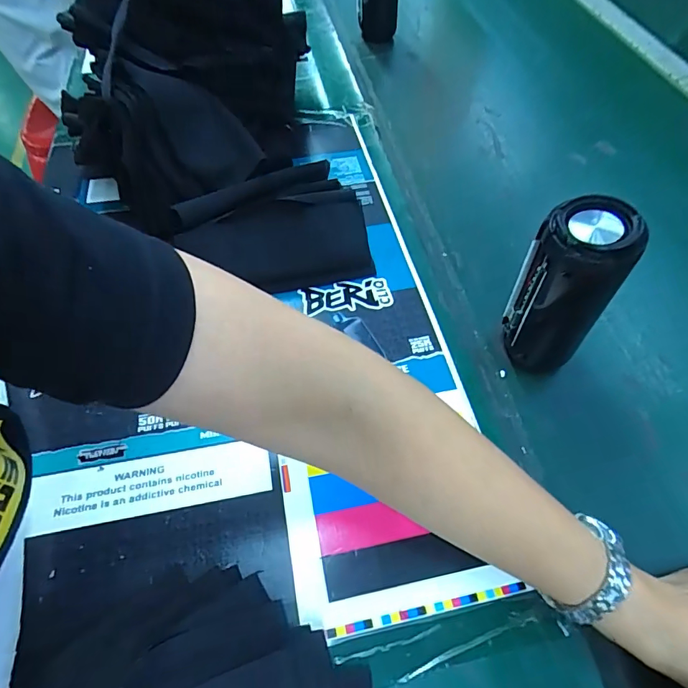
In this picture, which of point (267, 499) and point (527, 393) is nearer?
point (267, 499)

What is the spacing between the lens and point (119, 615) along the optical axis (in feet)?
0.865

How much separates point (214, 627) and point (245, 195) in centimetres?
33.7

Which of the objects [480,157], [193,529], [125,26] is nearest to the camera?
[193,529]

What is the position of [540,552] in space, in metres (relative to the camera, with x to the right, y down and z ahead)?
(0.107, 0.113, 0.241)

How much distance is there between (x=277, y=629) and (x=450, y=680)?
106 mm

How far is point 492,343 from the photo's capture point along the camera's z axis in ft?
1.340

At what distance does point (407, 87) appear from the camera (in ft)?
2.204

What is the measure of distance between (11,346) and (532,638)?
0.316 meters

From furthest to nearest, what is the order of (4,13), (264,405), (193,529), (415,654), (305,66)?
(4,13) > (305,66) > (193,529) > (415,654) > (264,405)

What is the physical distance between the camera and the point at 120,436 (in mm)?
336

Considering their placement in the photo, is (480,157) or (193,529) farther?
(480,157)

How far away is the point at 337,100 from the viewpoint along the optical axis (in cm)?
59.2

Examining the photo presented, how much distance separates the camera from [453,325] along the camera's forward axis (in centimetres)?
40.6

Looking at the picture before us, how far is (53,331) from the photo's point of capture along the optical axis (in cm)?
14.7

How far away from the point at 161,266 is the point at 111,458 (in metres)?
0.213

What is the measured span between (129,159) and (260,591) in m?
0.356

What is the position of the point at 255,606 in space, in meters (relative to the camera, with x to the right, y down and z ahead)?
(-0.054, 0.161, 0.271)

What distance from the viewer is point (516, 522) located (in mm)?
238

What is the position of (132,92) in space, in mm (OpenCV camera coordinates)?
(-174, -207, 364)

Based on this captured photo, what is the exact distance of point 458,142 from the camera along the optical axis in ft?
1.866

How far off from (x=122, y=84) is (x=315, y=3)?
0.496 meters

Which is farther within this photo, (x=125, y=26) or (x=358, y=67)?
(x=358, y=67)
